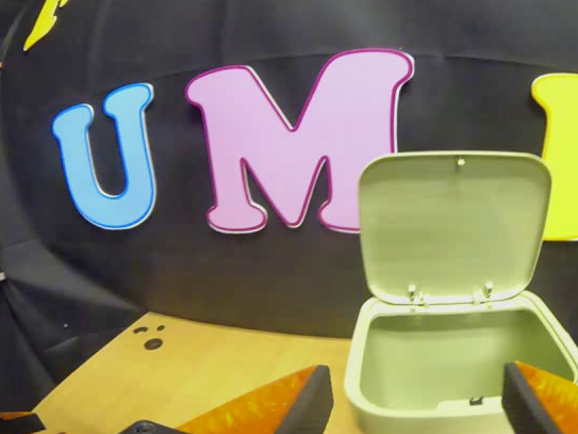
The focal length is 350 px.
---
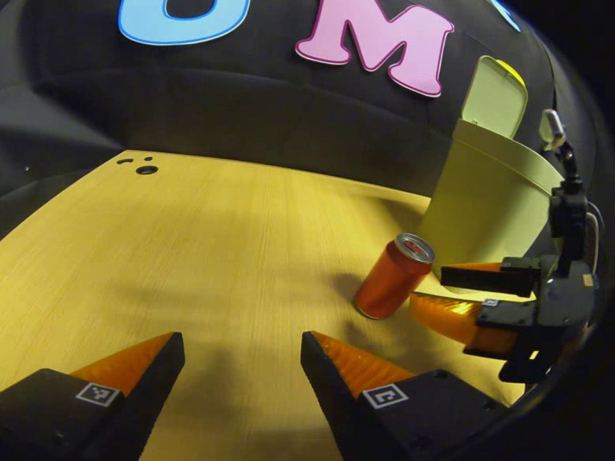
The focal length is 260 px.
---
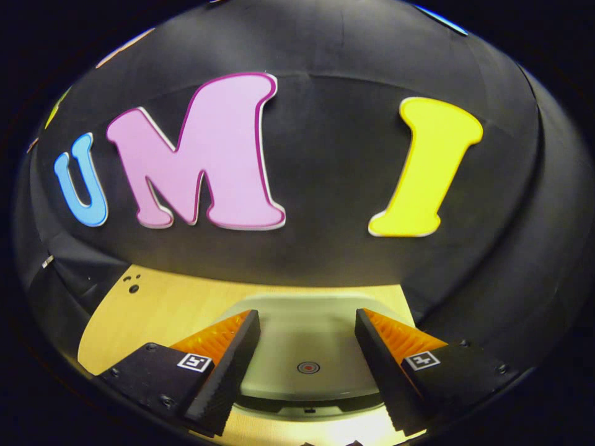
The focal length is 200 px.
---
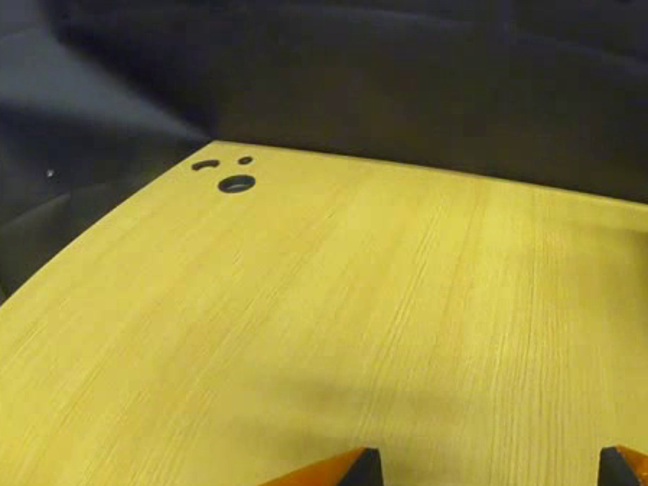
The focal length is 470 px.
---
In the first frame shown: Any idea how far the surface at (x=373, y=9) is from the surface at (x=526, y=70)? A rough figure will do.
approx 23 cm
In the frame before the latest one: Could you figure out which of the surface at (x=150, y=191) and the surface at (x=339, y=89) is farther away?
The surface at (x=150, y=191) is the farther one.
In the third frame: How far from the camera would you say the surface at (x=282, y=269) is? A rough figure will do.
The depth is 48 cm.
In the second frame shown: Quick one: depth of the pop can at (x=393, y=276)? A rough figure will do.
The pop can at (x=393, y=276) sits about 27 cm away.
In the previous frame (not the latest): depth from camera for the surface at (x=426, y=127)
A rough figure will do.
Estimated at 21 cm.
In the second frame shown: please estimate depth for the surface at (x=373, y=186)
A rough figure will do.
Depth: 70 cm.
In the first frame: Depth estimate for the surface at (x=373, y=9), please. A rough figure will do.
Somewhere near 38 cm.
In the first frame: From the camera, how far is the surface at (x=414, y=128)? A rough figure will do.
The surface at (x=414, y=128) sits about 43 cm away.
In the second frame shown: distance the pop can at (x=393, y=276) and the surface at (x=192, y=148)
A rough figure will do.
Around 54 cm, point to point.
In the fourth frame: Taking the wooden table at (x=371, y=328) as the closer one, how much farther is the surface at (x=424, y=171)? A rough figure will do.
Roughly 25 cm farther from the camera.
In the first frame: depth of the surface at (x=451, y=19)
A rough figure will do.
The surface at (x=451, y=19) sits about 35 cm away.
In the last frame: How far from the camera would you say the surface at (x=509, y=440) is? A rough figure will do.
Somewhere near 29 cm.
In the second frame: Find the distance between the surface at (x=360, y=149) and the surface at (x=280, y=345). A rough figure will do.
Just about 53 cm.
